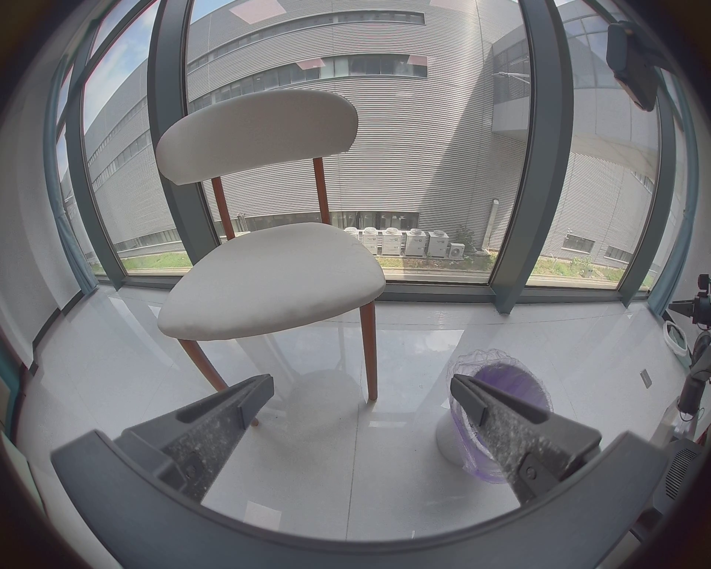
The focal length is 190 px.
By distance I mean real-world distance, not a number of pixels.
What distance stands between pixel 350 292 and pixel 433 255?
0.670m

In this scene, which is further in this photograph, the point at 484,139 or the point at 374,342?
the point at 484,139

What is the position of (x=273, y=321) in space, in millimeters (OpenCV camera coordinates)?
(-105, 46, 232)

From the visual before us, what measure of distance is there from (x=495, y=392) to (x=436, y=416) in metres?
0.552

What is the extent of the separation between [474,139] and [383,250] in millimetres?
568

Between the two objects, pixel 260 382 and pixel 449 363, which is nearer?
pixel 260 382

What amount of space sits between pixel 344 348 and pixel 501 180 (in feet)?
2.920

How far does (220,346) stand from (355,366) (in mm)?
554

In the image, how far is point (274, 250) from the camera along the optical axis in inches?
14.72

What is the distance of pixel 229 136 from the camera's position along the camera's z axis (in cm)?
29.5

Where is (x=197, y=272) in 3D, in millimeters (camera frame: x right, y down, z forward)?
(-324, -27, 329)

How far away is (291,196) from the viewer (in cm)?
71.0

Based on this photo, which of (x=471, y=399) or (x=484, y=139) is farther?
(x=484, y=139)

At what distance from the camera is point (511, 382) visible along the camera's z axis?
34.5 centimetres

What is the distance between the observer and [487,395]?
6.6 cm

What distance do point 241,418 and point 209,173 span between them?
1.715 feet

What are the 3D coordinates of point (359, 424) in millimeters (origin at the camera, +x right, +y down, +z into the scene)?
(10, 386, 471)

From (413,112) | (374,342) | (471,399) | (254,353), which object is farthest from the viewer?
(254,353)

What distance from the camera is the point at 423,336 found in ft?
2.305

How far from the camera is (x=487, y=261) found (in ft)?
2.627

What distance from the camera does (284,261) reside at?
332 millimetres

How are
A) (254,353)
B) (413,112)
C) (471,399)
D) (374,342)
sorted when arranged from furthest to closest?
(254,353), (413,112), (374,342), (471,399)

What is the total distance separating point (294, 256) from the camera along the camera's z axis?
34.3 centimetres
